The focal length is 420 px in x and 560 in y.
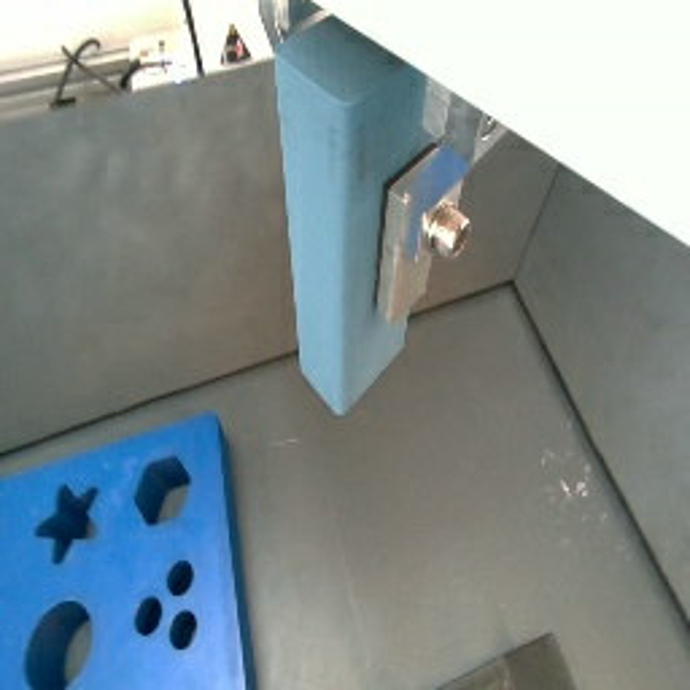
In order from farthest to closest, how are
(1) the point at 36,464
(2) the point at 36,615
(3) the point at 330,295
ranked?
1. (1) the point at 36,464
2. (2) the point at 36,615
3. (3) the point at 330,295

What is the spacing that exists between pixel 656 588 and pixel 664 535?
35 mm

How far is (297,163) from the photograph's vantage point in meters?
0.12

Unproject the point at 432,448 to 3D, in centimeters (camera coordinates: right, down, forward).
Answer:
(9.0, 7.1, 39.8)

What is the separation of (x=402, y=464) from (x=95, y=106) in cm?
35.6

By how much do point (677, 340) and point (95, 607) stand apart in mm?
469

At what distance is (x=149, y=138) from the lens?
367 millimetres

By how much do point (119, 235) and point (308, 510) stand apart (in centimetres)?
25.0

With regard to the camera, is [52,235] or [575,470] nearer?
[52,235]

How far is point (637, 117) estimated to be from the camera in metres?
0.06

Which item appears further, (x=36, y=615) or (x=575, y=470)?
(x=575, y=470)

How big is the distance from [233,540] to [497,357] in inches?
11.54

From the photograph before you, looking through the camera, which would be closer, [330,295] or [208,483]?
[330,295]

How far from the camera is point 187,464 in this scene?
1.109ft

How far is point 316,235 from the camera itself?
0.12 m

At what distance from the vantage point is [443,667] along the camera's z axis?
323 millimetres

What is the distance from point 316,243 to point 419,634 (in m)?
0.29

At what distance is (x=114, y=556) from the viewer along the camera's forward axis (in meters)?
0.31

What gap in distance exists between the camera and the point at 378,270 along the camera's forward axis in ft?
0.44

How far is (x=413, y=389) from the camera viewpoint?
42.5cm

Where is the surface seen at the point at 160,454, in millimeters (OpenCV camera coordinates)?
(-143, 65, 342)

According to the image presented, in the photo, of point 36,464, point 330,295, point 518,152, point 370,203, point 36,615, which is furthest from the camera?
point 518,152

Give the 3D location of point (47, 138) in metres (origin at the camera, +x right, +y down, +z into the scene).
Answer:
(-0.242, -0.131, 0.349)
